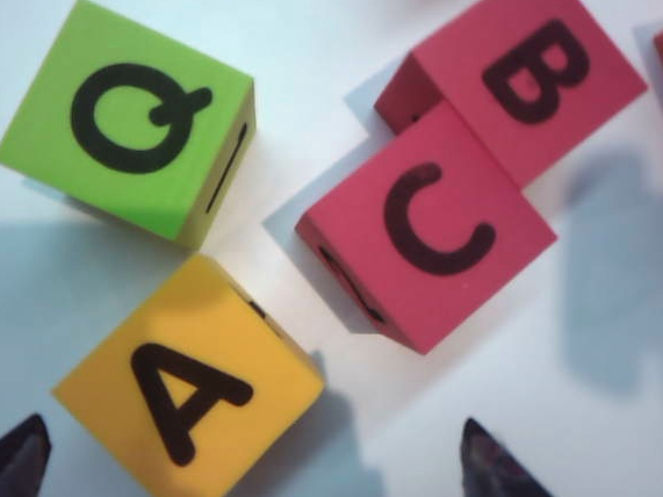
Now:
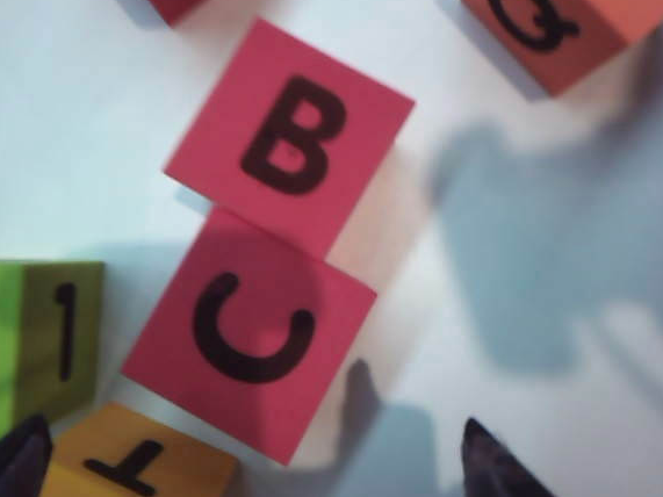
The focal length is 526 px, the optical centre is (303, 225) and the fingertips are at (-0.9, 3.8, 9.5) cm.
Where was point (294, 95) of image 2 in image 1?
[550, 36]
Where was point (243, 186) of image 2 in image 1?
[477, 94]
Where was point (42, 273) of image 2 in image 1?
[250, 100]
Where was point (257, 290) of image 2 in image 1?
[455, 191]
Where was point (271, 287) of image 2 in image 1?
[467, 193]
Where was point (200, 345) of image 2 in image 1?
[386, 217]
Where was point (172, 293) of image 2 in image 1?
[376, 163]
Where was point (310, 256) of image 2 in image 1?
[513, 181]
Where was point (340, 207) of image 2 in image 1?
[555, 149]
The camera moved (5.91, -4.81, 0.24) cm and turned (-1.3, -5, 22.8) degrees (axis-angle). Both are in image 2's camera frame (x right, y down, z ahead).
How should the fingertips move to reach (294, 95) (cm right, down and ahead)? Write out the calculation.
Match in image 1: (550, 36)
Lens distortion: small
Corrected for the turn = (550, 36) rotated by (1.3, 5, -22.8) degrees = (509, -80)
Shift in x = 509 - 294 = 215 px
Pixels from centre = 509 - 303 = 206 px
Depth = (focal length * move right - pixels from centre * move ahead) / shift = (526 * 5.91 - 206 * 0.24) / 215 = (3108.66 - 49.44) / 215 = 3059.22 / 215 = 14.2 cm
Right of the camera = (x - centre x) * depth / focal length = (294 - 303) * 14.2 / 526 = -0.2 cm
Down from the camera = (y - centre y) * depth / focal length = (95 - 225) * 14.2 / 526 = -3.5 cm
Offset = (right, down, depth) - fingertips = (-0.2, -3.5, 14.2) - (-0.9, 3.8, 9.5) = (0.7, -7.3, 4.7) cm
Between the fingers? no
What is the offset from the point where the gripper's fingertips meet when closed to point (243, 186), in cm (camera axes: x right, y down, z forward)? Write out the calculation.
Match in image 1: (477, 94)
Lens distortion: small
Corrected for the turn = (477, 94) rotated by (1.3, 5, -22.8) degrees = (460, 9)
Shift in x = 460 - 243 = 217 px
Pixels from centre = 460 - 303 = 157 px
Depth = (focal length * move right - pixels from centre * move ahead) / shift = (526 * 5.91 - 157 * 0.24) / 217 = (3108.66 - 37.68) / 217 = 3070.98 / 217 = 14.2 cm
Right of the camera = (x - centre x) * depth / focal length = (243 - 303) * 14.2 / 526 = -1.6 cm
Down from the camera = (y - centre y) * depth / focal length = (186 - 225) * 14.2 / 526 = -1.1 cm
Offset = (right, down, depth) - fingertips = (-1.6, -1.1, 14.2) - (-0.9, 3.8, 9.5) = (-0.7, -4.9, 4.7) cm
Between the fingers? no
